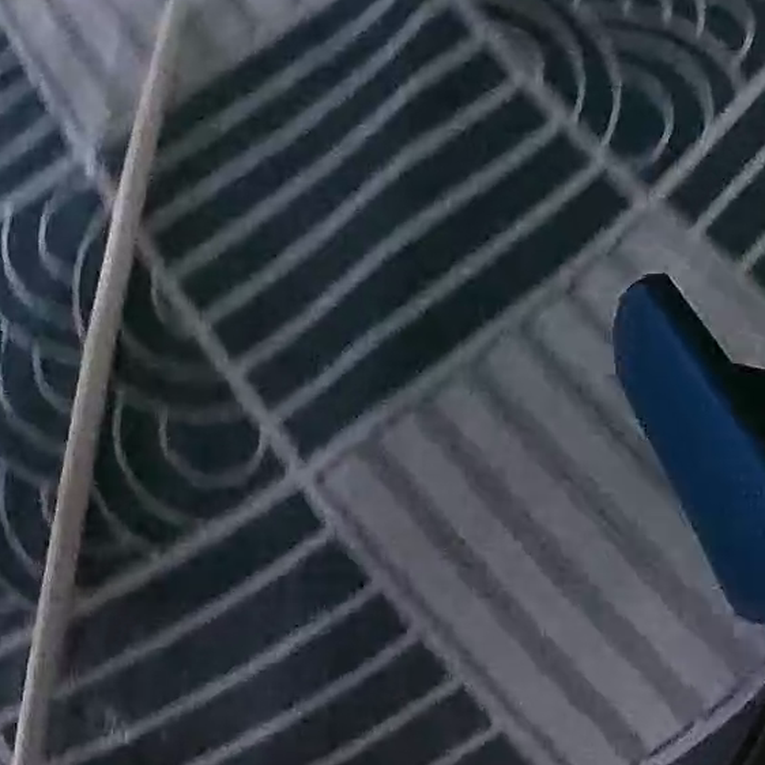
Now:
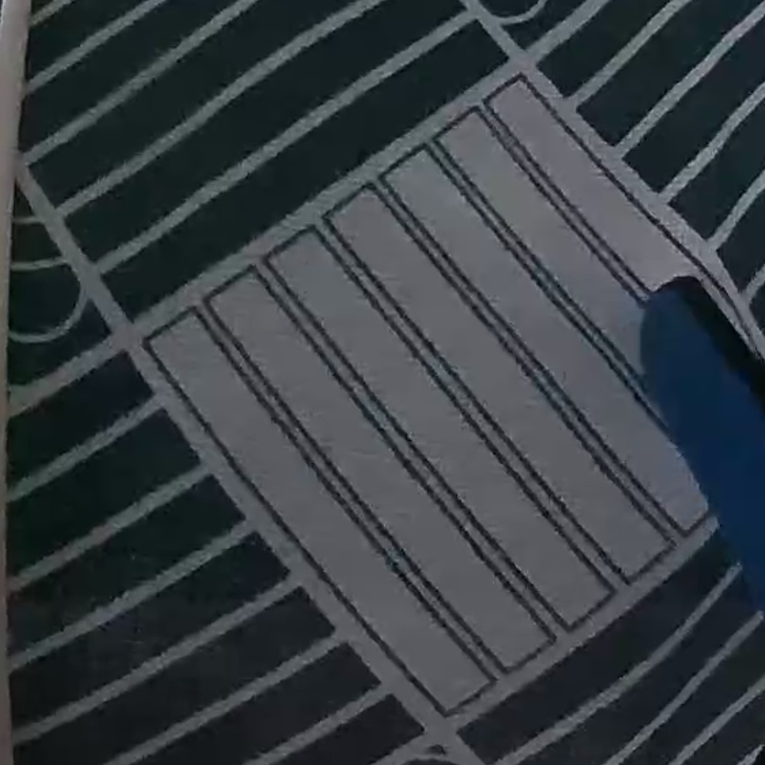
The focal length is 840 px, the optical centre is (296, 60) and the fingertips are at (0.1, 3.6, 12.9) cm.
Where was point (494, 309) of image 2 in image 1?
[629, 432]
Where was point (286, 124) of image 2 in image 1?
[436, 276]
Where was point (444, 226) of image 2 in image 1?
[581, 364]
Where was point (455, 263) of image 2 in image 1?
[591, 397]
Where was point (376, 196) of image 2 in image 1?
[518, 341]
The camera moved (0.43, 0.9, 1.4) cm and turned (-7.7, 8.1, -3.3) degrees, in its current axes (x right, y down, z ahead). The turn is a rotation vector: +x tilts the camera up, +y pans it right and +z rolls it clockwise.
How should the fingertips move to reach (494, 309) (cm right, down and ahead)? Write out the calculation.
Same point in image 1: (629, 432)
Lens distortion: too large to triangulate
Depth by eye ≈ 11.5 cm
Right of the camera ≈ 2.9 cm
Down from the camera ≈ 3.6 cm
From the fingertips = (right, down, depth) − fingertips = (2.9, 3.6, 11.5) − (0.1, 3.6, 12.9) = (2.8, 0.0, -1.4) cm
Between the fingers? maybe
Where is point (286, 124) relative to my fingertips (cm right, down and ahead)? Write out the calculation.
Same point in image 1: (436, 276)
Lens distortion: too large to triangulate
Depth by eye ≈ 12.8 cm
Right of the camera = (x − centre x) × depth / focal length = (286 − 296) × 12.8 / 840 = -0.2 cm
Down from the camera = (y − centre y) × depth / focal length = (124 − 60) × 12.8 / 840 = 1.0 cm
From the fingertips = (right, down, depth) − fingertips = (-0.2, 1.0, 12.8) − (0.1, 3.6, 12.9) = (-0.3, -2.6, -0.1) cm
Between the fingers? no
